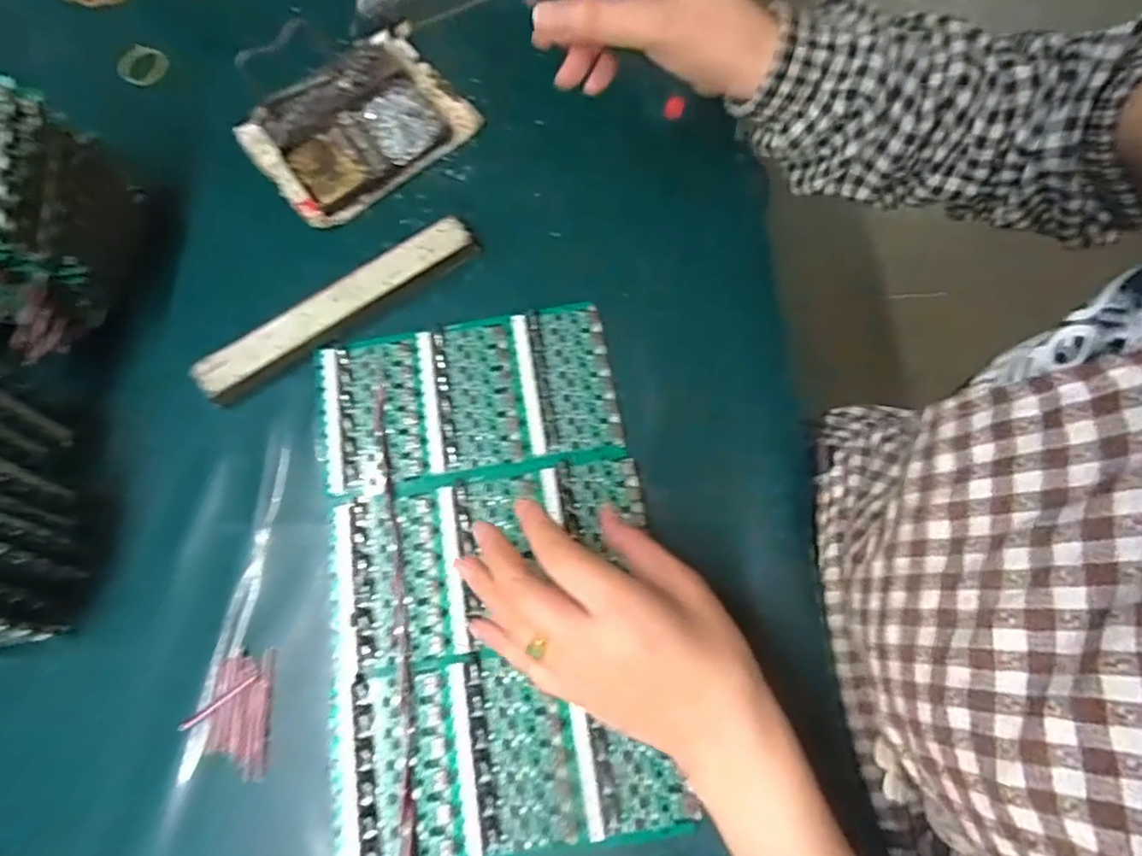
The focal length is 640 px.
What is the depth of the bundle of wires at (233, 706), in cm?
36.2
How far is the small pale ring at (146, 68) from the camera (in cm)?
51.1
